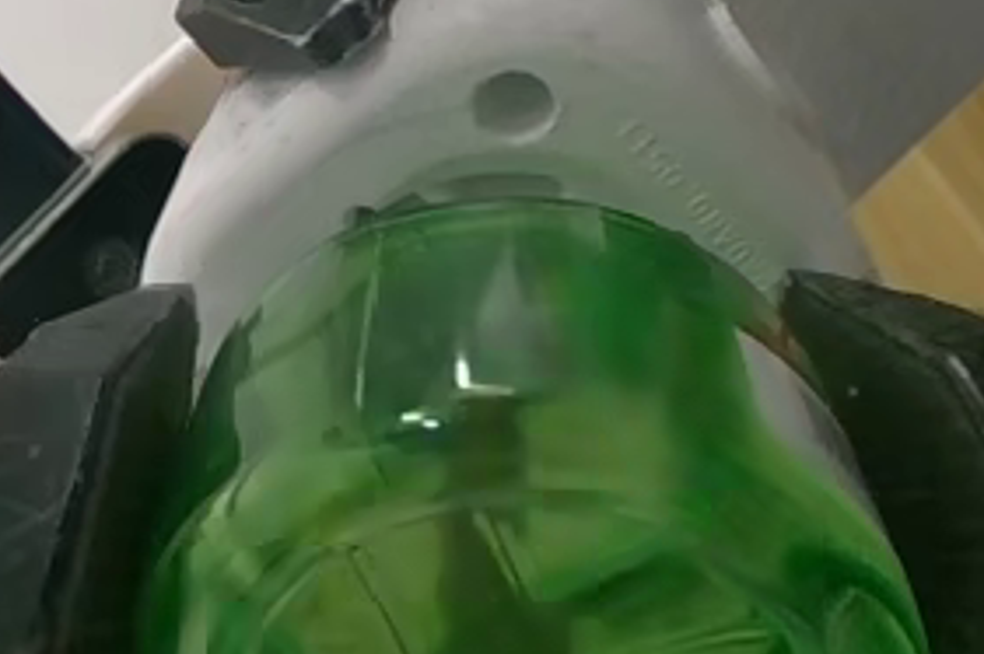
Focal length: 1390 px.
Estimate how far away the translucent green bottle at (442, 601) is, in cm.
7.2
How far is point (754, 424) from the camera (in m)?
0.072
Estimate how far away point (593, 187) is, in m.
0.103
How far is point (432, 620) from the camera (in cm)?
7.2
